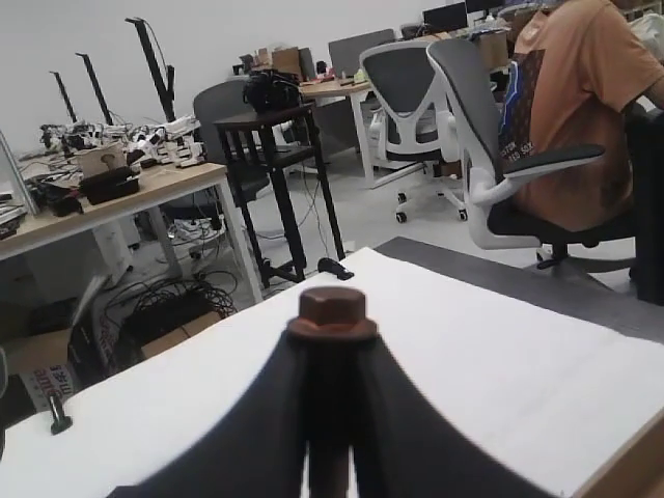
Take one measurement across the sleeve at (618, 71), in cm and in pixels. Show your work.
True span ~ 18.8 cm
Endpoints: (586, 32), (638, 95)
Span in the image = sqrt((638 - 586)**2 + (95 - 32)**2) = 82 px
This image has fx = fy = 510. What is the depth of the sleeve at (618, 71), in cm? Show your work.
Depth = focal length * true span / span in the image = 510 * 18.8 / 82 = 116.9 cm
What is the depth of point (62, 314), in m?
1.82
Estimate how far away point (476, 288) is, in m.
0.64
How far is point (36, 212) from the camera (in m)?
1.63
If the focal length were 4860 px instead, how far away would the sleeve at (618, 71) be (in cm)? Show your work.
Depth = focal length * true span / span in the image = 4860 * 18.8 / 82 = 1114.2 cm
